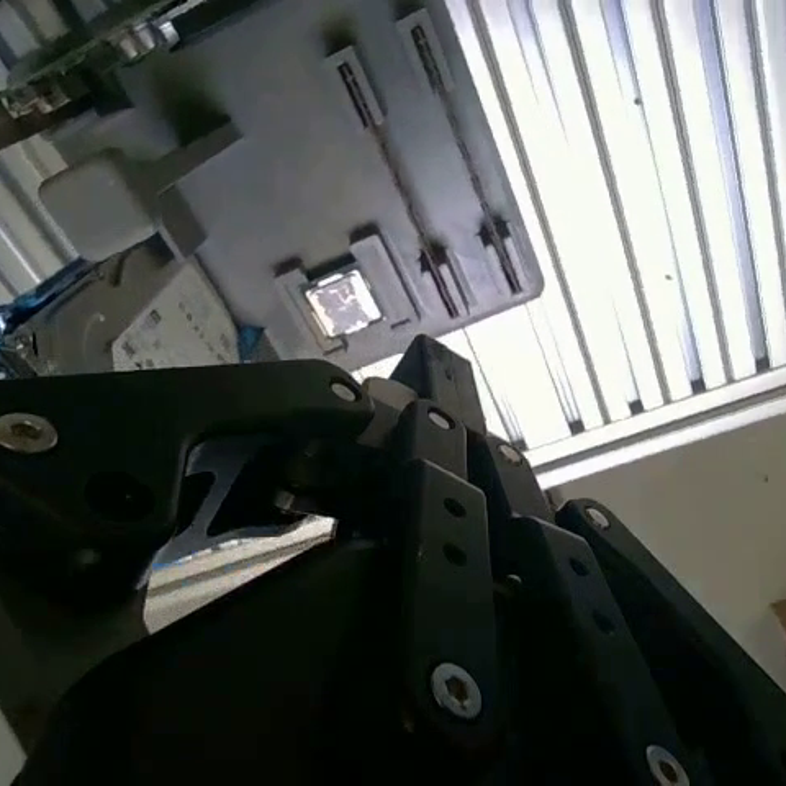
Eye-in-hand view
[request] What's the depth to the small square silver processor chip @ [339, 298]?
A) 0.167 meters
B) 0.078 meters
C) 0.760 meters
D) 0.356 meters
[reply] D)
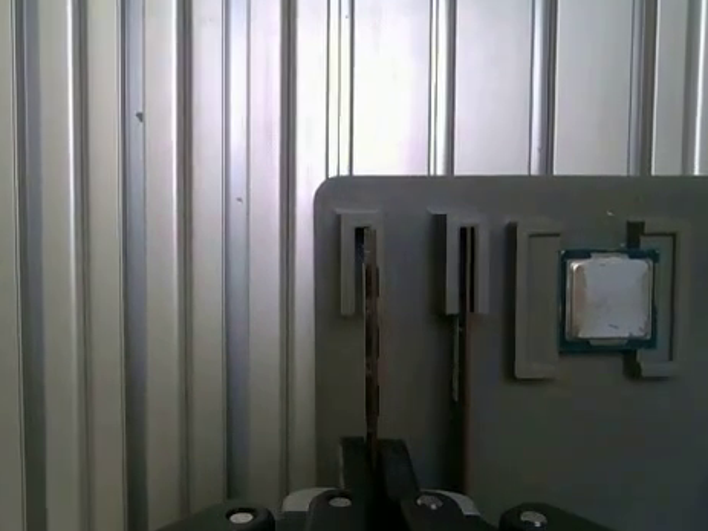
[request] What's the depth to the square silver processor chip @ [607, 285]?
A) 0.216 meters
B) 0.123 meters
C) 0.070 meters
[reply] A)
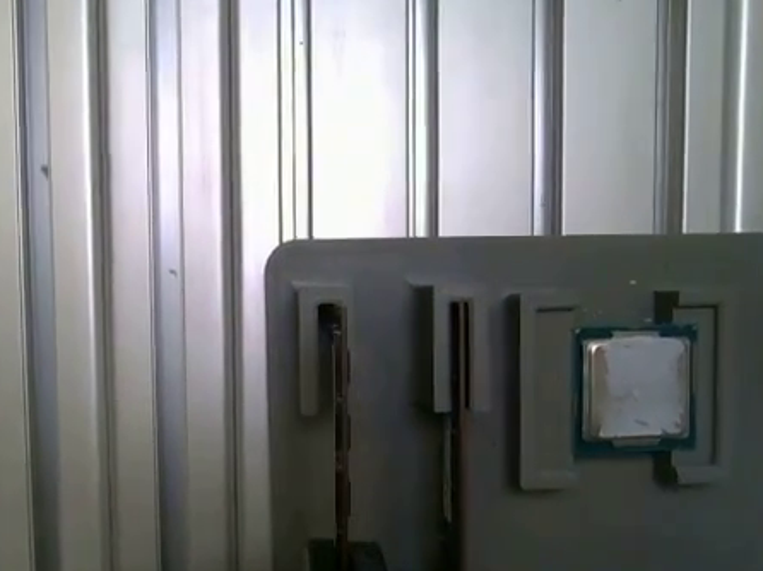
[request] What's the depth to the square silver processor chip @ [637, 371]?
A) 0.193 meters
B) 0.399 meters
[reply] A)
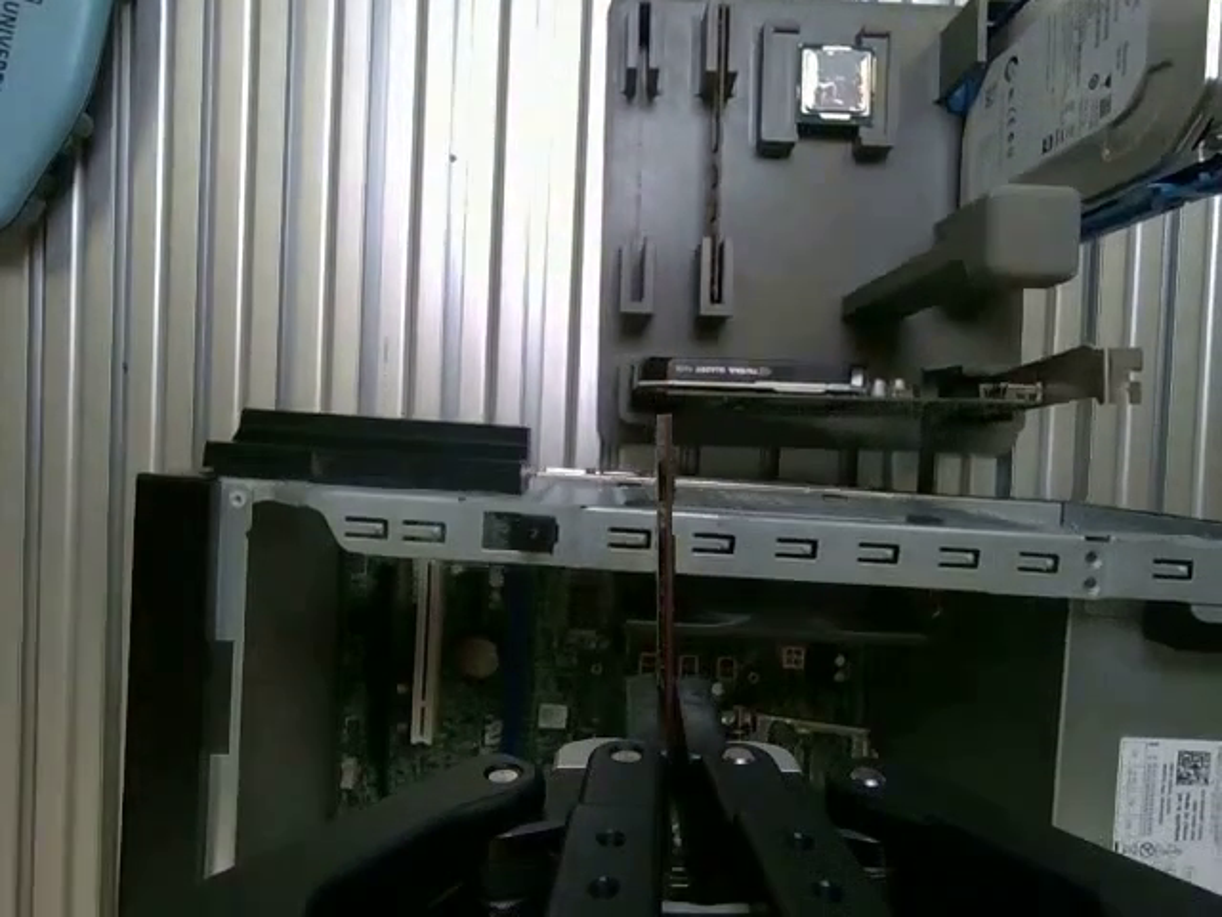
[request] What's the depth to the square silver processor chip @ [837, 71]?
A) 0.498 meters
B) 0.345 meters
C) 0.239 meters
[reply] B)
